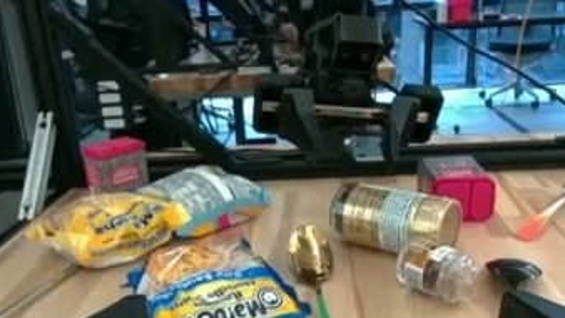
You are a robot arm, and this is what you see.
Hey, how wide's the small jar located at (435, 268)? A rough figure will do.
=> 4 cm
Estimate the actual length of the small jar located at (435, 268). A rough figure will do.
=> 6 cm
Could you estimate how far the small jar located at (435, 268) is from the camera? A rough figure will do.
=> 42 cm
